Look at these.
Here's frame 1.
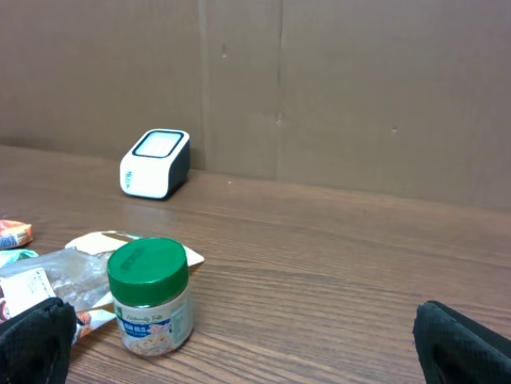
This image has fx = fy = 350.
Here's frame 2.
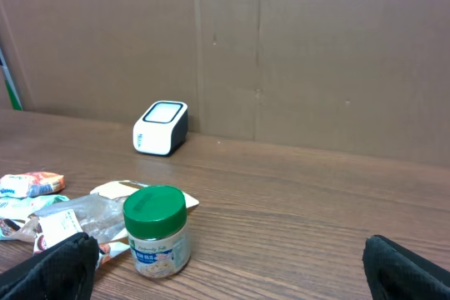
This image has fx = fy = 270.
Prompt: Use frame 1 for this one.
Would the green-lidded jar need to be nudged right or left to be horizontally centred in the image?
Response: right

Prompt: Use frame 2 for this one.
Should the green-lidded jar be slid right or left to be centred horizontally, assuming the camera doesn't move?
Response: right

